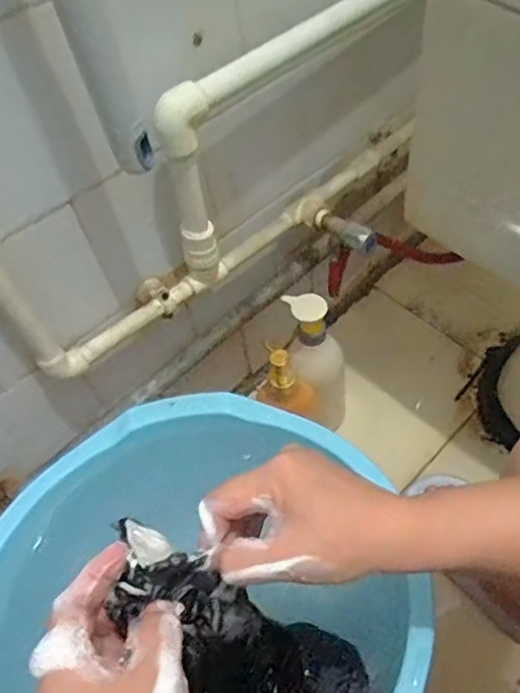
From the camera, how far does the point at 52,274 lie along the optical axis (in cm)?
63.2

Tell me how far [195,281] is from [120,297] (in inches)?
3.33

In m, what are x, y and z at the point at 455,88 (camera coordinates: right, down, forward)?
(0.185, -0.235, 0.548)

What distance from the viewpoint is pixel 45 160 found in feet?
1.86

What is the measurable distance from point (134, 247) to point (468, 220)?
35.8 centimetres

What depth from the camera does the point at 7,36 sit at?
0.50 metres

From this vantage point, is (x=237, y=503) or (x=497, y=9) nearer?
(x=237, y=503)

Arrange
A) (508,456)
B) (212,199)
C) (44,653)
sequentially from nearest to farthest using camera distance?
(44,653)
(212,199)
(508,456)

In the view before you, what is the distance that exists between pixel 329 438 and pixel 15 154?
0.35 meters

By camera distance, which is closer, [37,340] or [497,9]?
[497,9]

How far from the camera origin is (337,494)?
0.30 m

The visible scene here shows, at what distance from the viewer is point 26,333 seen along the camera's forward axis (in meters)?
0.60

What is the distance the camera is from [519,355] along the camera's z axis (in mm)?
860

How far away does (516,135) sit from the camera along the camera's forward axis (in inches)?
20.39

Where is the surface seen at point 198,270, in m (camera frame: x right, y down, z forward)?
(-0.063, -0.082, 0.709)

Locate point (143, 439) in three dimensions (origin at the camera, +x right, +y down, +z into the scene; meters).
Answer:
(-0.099, 0.088, 0.552)

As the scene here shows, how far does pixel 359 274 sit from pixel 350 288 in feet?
0.12

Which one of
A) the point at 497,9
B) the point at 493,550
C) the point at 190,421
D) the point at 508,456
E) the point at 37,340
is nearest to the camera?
the point at 493,550

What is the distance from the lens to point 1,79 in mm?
511

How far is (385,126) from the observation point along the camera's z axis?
85.6 centimetres

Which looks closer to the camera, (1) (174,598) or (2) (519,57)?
(1) (174,598)

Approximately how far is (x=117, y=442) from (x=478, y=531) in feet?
1.13

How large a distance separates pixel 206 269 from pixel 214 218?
2.53 inches
